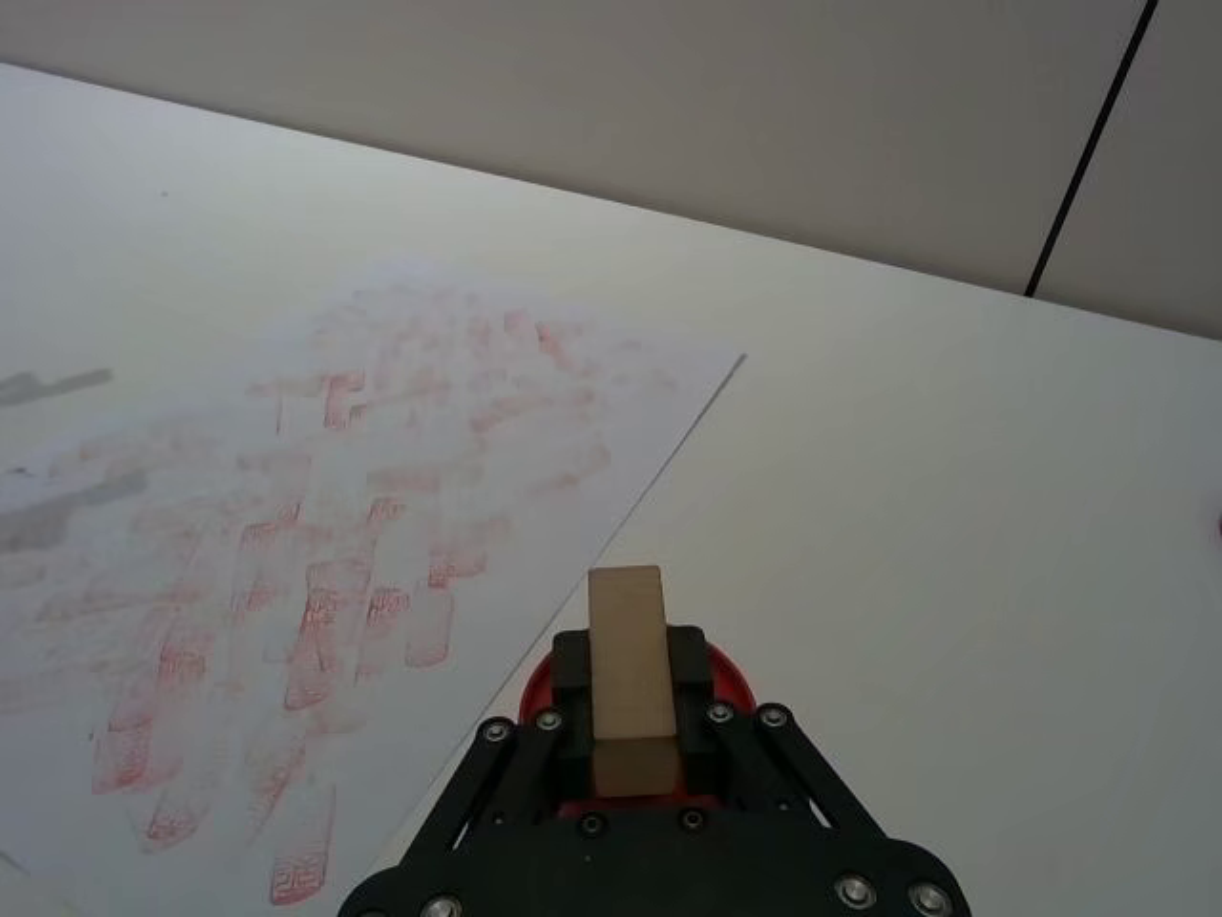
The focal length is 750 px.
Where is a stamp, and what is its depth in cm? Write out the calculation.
Pixel: (629, 669)
Edge pixels: (631, 566), (638, 795)
Apparent span = sqrt((638 - 631)**2 + (795 - 566)**2) = 229 px
Physical span ~ 4.8 cm
Distance from the camera = focal length * physical span / apparent span = 750 * 4.8 / 229 = 15.7 cm
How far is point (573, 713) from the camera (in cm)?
15.0
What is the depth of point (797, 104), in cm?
43.5
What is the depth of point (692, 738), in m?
0.14
